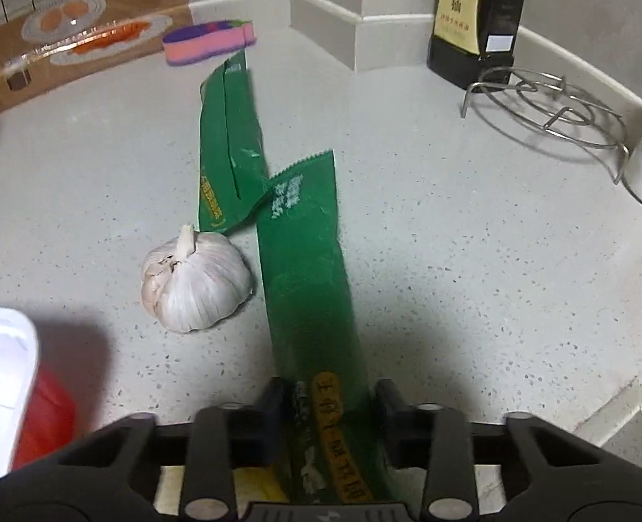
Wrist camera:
The camera is separated from the surface at 412,84 by 0.389 metres.
Comparing the surface at 299,260 with the surface at 550,84, the nearer to the camera is the surface at 299,260.
In this photo, of the surface at 173,61 and the surface at 136,133, the one closer to the camera is the surface at 136,133.
The surface at 504,44 appears at a camera distance of 0.346 metres.
The distance between the lens and the surface at 514,393 is 0.176 metres.
